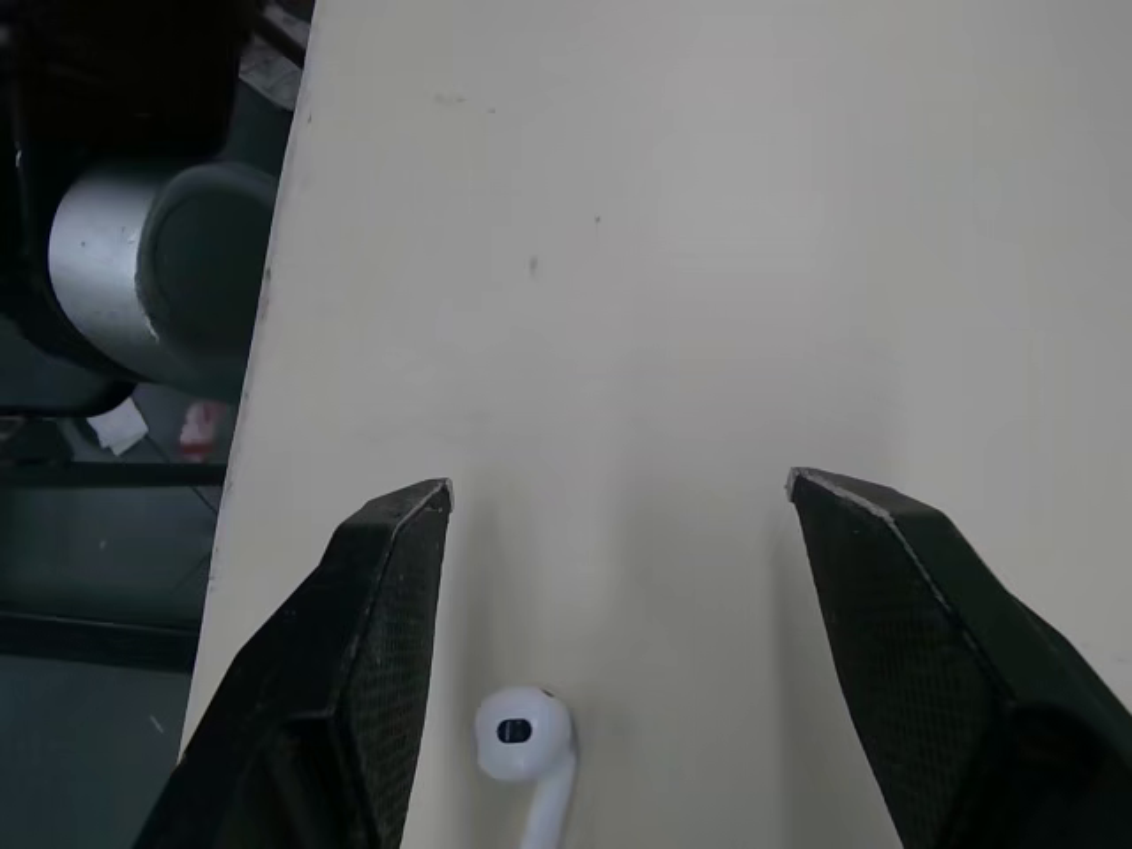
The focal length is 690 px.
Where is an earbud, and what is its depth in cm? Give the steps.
Position in the image: (524, 729)
Edges: (481, 767), (575, 767)
Size in the image = 575 - 481 = 94 px
Real size ≈ 1.6 cm
Distance from the camera = focal length × real size / size in the image = 690 × 1.6 / 94 = 11.7 cm
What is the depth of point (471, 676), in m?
0.120
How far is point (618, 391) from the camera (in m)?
0.124
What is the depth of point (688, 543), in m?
0.121
